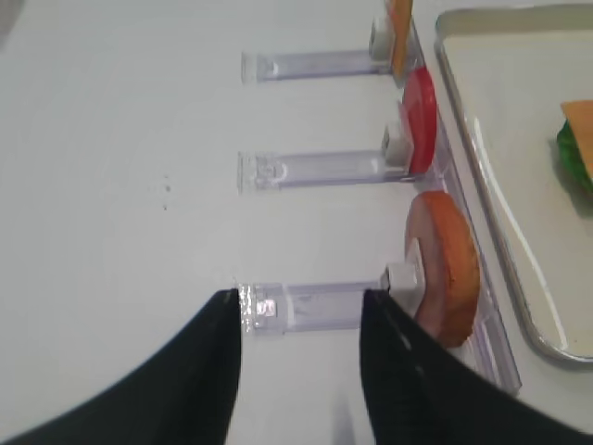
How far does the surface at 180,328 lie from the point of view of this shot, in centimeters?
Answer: 32 cm
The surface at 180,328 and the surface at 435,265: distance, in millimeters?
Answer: 178 mm
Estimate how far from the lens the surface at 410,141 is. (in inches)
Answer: 14 in
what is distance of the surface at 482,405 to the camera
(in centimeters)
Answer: 7 cm
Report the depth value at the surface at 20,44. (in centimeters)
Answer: 52 cm
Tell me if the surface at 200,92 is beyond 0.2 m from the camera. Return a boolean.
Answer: true
